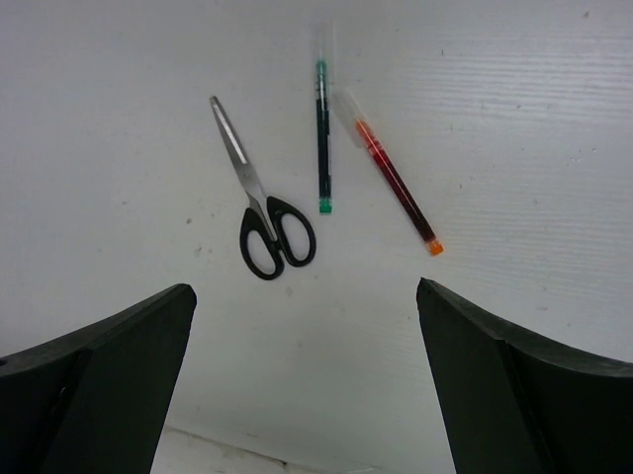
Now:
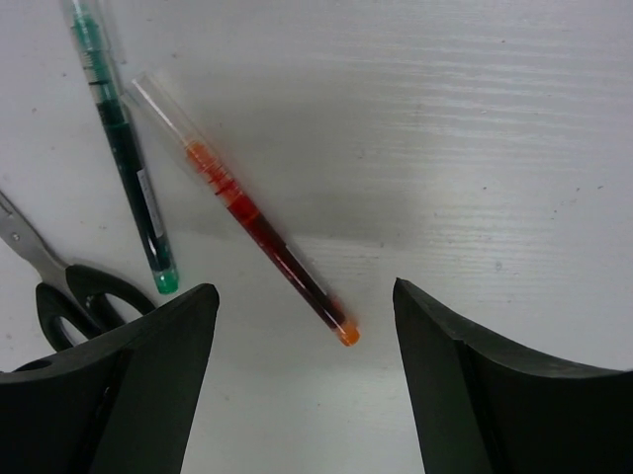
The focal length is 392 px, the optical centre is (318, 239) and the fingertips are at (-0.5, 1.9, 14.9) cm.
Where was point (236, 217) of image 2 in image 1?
[376, 162]
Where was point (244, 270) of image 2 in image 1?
[374, 200]
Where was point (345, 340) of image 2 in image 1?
[433, 251]
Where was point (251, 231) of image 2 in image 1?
[383, 172]
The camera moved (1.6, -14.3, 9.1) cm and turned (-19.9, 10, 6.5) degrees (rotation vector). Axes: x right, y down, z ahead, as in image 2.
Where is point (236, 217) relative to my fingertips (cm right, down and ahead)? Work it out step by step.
In image 1: (376, 162)
Lens distortion: small
With the camera's turn undone = (376, 162) rotated by (19.9, -10, -6.5) degrees = (291, 2)
Shift in y = 2 − 217 = -215 px
Pixels from centre = 2 − 239 = -237 px
Depth = (focal length × move down − pixels from centre × move ahead) / shift = (392 × (-14.3) − (-237) × 9.1) / (-215) = (-5605.6 − (-2156.7)) / (-215) = -3448.9 / (-215) = 16.0 cm
Right of the camera = (x − centre x) × depth / focal length = (236 − 318) × 16.0 / 392 = -3.3 cm
Down from the camera = (y − centre y) × depth / focal length = (217 − 239) × 16.0 / 392 = -0.9 cm
Offset = (right, down, depth) − fingertips = (-3.3, -0.9, 16.0) − (-0.5, 1.9, 14.9) = (-2.8, -2.8, 1.1) cm
Would the fingertips close on that exact spot? no
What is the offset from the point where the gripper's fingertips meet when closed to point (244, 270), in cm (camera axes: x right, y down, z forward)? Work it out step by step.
In image 1: (374, 200)
Lens distortion: small
With the camera's turn undone = (374, 200) rotated by (19.9, -10, -6.5) degrees = (293, 49)
Shift in y = 49 − 270 = -221 px
Pixels from centre = 49 − 239 = -190 px
Depth = (focal length × move down − pixels from centre × move ahead) / shift = (392 × (-14.3) − (-190) × 9.1) / (-221) = (-5605.6 − (-1729)) / (-221) = -3876.6 / (-221) = 17.5 cm
Right of the camera = (x − centre x) × depth / focal length = (244 − 318) × 17.5 / 392 = -3.3 cm
Down from the camera = (y − centre y) × depth / focal length = (270 − 239) × 17.5 / 392 = 1.4 cm
Offset = (right, down, depth) − fingertips = (-3.3, 1.4, 17.5) − (-0.5, 1.9, 14.9) = (-2.8, -0.5, 2.6) cm
Would the fingertips close on that exact spot? no
